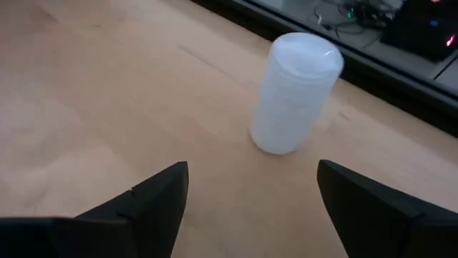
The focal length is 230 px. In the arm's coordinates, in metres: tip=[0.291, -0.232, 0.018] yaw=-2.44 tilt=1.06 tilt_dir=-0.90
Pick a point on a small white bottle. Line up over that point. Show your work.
Small white bottle: at (295, 92)
Going straight down, the gripper lands at: (248, 189)
Gap right in the image: about 0.015 m
Gap up in the image: about 0.021 m
Image right, in the arm's axes = (cos(yaw), sin(yaw)) = (cos(-2.44), sin(-2.44)) = (-0.764, -0.645)
Image up, in the arm's axes = (-sin(yaw), cos(yaw)) = (0.645, -0.764)
Move = gap right * image right + gap up * image up = 0.015 * (-0.764, -0.645) + 0.021 * (0.645, -0.764) = (0.002, -0.026) m
Goal = tip + move = (0.291, -0.232) + (0.002, -0.026) = (0.293, -0.258) m
Length of the move = sqrt(0.002^2 + (-0.026)^2) = 0.026 m
Lined up to begin with (within 0.02 m)? 0.026 >= 0.02, so no
